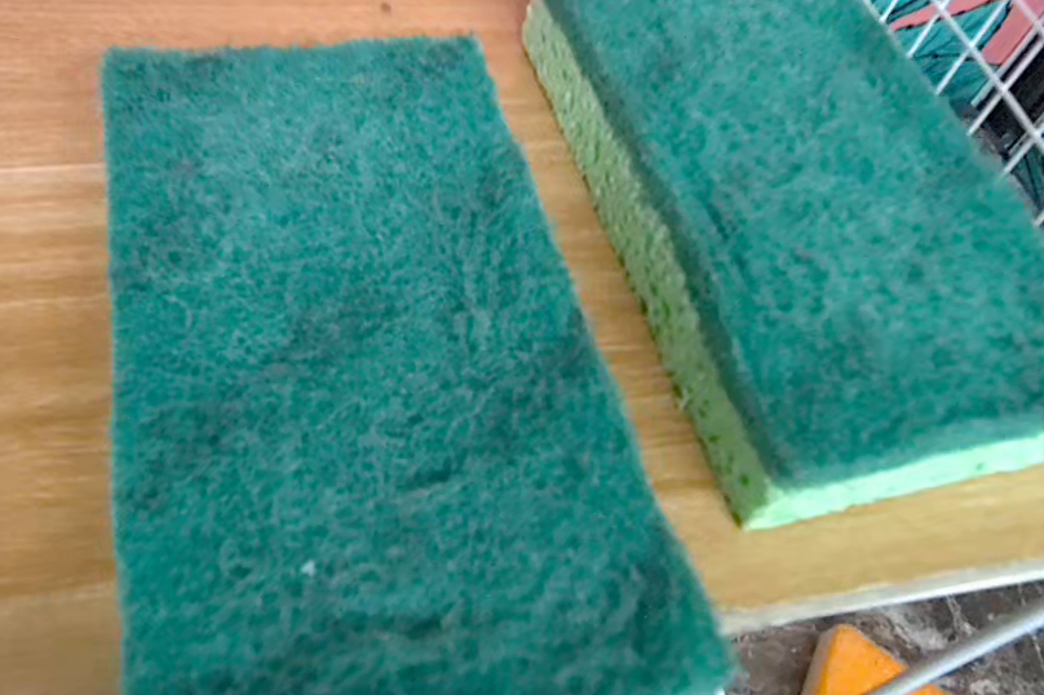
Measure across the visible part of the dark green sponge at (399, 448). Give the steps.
Actual span ≈ 7.0 cm
Opposite edges: (113, 461), (635, 439)
Apparent span = √((635 − 113)² + (461 − 439)²) = 522 px
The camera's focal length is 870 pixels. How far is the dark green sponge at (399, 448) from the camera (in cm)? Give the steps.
Distance = focal length × actual span / apparent span = 870 × 7.0 / 522 = 11.7 cm
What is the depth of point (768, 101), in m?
0.167
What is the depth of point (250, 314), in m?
0.129
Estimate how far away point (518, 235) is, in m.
0.142
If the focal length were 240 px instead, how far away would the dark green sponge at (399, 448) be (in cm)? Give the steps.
Distance = focal length × actual span / apparent span = 240 × 7.0 / 522 = 3.2 cm
